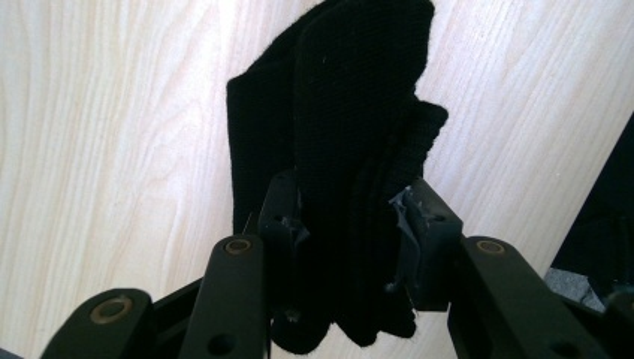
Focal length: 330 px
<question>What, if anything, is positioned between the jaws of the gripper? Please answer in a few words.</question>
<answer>A folded black knitted fabric item</answer>
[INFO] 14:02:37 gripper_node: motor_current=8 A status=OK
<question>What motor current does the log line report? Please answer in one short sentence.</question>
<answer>The log line reports a motor current of 8 A.</answer>
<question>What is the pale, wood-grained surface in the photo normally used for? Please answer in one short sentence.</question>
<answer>It appears to be a tabletop, which is normally used for placing objects on or working at.</answer>
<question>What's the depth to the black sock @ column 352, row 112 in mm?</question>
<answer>~84 millimetres</answer>
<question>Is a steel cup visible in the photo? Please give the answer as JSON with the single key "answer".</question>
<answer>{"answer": "no"}</answer>
